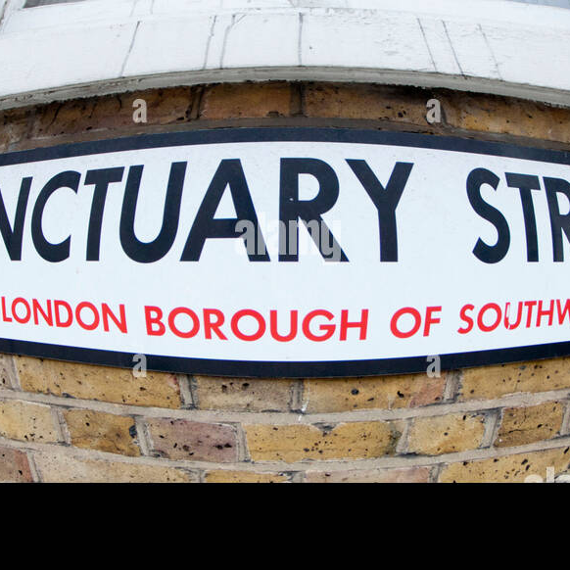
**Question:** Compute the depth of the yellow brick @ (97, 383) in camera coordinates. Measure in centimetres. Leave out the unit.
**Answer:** 80.6

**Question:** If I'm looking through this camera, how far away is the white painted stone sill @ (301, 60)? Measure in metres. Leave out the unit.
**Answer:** 0.762

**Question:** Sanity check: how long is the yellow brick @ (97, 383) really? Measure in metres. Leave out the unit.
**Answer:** 0.222

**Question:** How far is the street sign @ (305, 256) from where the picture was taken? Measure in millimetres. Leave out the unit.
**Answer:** 746

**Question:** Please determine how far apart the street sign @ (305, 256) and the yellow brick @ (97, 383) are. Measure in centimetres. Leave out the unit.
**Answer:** 33.3

